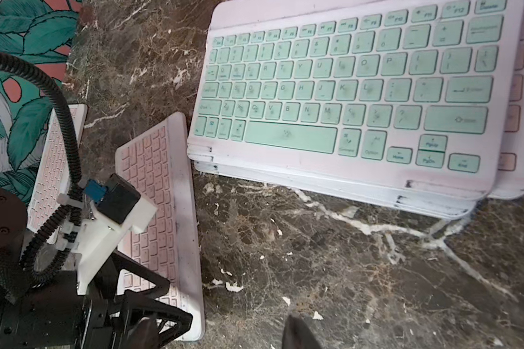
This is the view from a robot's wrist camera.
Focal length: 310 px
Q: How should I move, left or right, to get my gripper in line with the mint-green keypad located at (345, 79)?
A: right
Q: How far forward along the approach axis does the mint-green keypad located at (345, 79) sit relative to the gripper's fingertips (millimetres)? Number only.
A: 167
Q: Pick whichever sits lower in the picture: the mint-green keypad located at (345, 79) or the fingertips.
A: the fingertips
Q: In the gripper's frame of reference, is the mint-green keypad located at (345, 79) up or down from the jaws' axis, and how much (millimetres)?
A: up: 30
